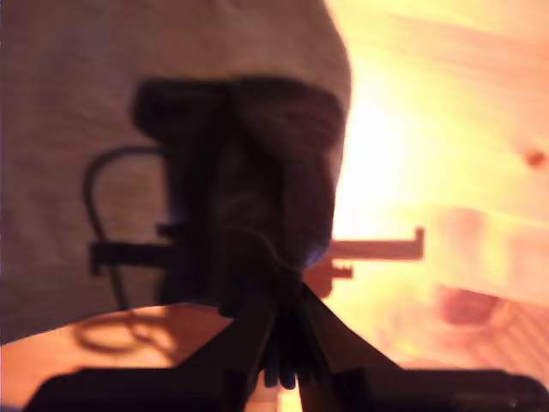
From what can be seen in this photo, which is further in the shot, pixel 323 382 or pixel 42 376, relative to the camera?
pixel 42 376

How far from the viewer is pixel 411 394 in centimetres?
5.3

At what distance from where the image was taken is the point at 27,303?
0.236m

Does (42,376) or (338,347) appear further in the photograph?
(42,376)

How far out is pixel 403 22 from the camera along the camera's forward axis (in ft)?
0.705

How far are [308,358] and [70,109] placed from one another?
197 millimetres

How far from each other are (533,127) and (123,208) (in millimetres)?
239

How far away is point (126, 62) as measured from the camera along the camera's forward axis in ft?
0.702

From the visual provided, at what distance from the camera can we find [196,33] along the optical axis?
211 mm

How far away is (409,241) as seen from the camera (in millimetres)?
233

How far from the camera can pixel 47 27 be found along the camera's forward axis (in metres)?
0.207

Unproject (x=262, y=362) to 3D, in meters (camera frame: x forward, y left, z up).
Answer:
(0.089, 0.004, -0.036)

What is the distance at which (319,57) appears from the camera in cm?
21.4

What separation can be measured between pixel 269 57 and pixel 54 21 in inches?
4.54

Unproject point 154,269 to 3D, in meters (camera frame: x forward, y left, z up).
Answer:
(0.232, 0.074, -0.038)

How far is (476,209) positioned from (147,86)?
20.0 centimetres

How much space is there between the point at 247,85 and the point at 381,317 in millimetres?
158

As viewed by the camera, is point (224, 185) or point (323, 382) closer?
point (323, 382)

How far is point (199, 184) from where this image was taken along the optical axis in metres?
0.218

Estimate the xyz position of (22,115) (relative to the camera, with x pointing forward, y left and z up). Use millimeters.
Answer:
(217, 142, 50)

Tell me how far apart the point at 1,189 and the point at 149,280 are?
0.098 meters
